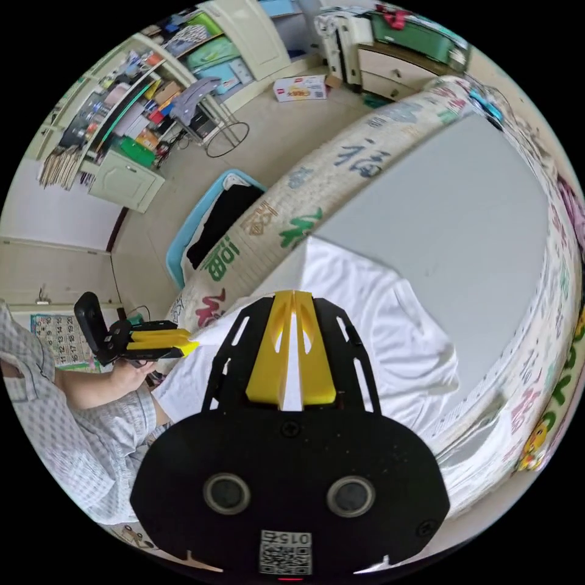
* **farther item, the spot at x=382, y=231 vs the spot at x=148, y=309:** spot at x=148, y=309
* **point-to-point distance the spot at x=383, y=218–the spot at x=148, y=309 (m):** 1.56
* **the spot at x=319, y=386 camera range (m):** 0.06
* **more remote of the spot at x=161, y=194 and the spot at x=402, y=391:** spot at x=161, y=194
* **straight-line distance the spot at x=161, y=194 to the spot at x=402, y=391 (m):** 1.87
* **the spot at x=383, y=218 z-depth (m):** 0.23
